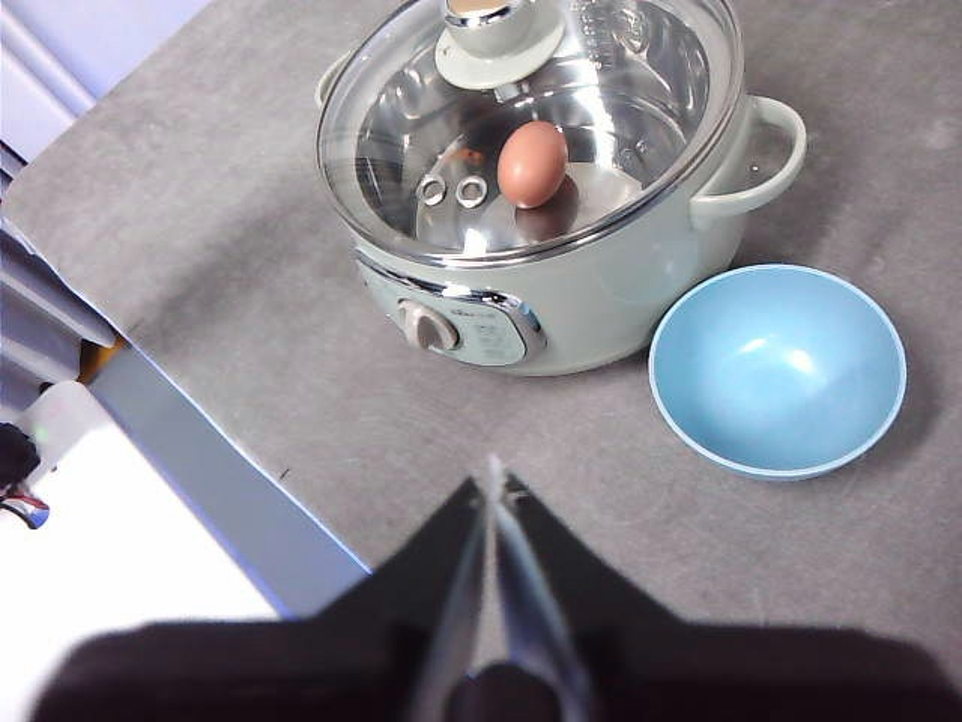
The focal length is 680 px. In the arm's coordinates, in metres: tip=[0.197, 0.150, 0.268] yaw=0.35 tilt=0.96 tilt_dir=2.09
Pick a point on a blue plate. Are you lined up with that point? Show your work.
Blue plate: pixel (779, 370)
Spot straight below the gripper: (609, 679)
Error right in the image ≈ 0.110 m
Error up in the image ≈ 0.153 m
Image right, in the arm's axes = (cos(yaw), sin(yaw)) = (cos(0.35), sin(0.35)) = (0.939, 0.343)
Image up, in the arm's axes = (-sin(yaw), cos(yaw)) = (-0.343, 0.939)
Move = error right * image right + error up * image up = 0.110 * (0.939, 0.343) + 0.153 * (-0.343, 0.939) = (0.051, 0.181) m
Goal = tip + move = (0.197, 0.150) + (0.051, 0.181) = (0.248, 0.331) m
Distance to move = sqrt(0.051^2 + 0.181^2) = 0.188 m
Lined up (within 0.02 m)? 0.188 >= 0.02, so no
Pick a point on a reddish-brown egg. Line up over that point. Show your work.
Reddish-brown egg: pixel (532, 164)
Spot straight below the gripper: (609, 679)
Error right in the image ≈ -0.015 m
Error up in the image ≈ 0.274 m
Image right, in the arm's axes = (cos(yaw), sin(yaw)) = (cos(0.35), sin(0.35)) = (0.939, 0.343)
Image up, in the arm's axes = (-sin(yaw), cos(yaw)) = (-0.343, 0.939)
Move = error right * image right + error up * image up = -0.015 * (0.939, 0.343) + 0.274 * (-0.343, 0.939) = (-0.108, 0.252) m
Goal = tip + move = (0.197, 0.150) + (-0.108, 0.252) = (0.089, 0.402) m
Distance to move = sqrt((-0.108)^2 + 0.252^2) = 0.274 m
Lined up before the move (within 0.02 m)? 0.274 >= 0.02, so no
